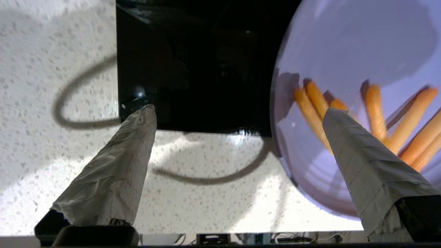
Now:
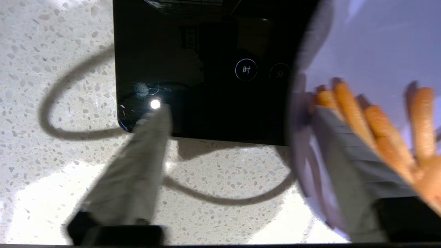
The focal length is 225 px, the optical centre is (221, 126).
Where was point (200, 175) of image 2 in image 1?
[189, 165]
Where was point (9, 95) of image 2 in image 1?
[25, 100]
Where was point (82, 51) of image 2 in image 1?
[89, 61]
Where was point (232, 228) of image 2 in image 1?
[218, 212]
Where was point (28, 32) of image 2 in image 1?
[45, 47]
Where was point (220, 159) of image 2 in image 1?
[206, 150]
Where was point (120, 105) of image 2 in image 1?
[121, 106]
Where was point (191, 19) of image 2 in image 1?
[178, 35]
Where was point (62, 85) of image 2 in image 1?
[71, 90]
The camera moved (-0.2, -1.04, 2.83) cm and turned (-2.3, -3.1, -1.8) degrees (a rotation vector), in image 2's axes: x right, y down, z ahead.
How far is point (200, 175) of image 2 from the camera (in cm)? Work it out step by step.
Same point in image 1: (189, 165)
Lens distortion: small
With the camera's turn undone = (189, 165) rotated by (2.3, 3.1, 1.8) degrees = (200, 155)
Disparity in y = 155 - 175 = -20 px
Pixels from centre = 155 - 126 = 29 px
Depth = (focal length * move down - pixels from centre * move ahead) / disparity = (225 * (-1.04) - 29 * 2.83) / (-20) = (-234 - 82.07) / (-20) = -316.07 / (-20) = 15.8 cm
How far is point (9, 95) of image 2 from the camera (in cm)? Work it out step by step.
Same point in image 1: (25, 100)
Lens distortion: small
With the camera's turn undone = (25, 100) rotated by (2.3, 3.1, 1.8) degrees = (45, 86)
Disparity in x = 45 - 9 = 36 px
Pixels from centre = 45 - 221 = -176 px
Depth = (focal length * move right - pixels from centre * move ahead) / disparity = (225 * (-0.2) - (-176) * 2.83) / 36 = (-45 - (-498.08)) / 36 = 453.08 / 36 = 12.6 cm
